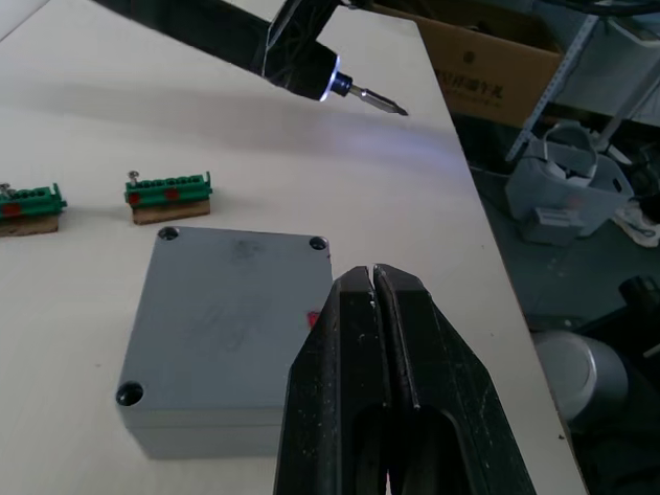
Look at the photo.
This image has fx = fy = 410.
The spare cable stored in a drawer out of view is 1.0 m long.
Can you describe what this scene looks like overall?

A robot gripper's black jaws reach over a pale work surface holding several items, with a tool pointing in from the top. Beyond the edge of the surface, a cardboard box and other clutter sit in a darker area.

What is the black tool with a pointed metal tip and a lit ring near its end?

A powered screwdriver

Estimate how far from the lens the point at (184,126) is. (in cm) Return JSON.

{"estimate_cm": 30.0}

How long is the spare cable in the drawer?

The spare cable is 1.0 m long.

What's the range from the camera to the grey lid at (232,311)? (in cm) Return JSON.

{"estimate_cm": 14.1}

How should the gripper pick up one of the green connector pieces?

Grip it gently across its narrow sides and keep it level so the loose-looking screw doesn't fall out.

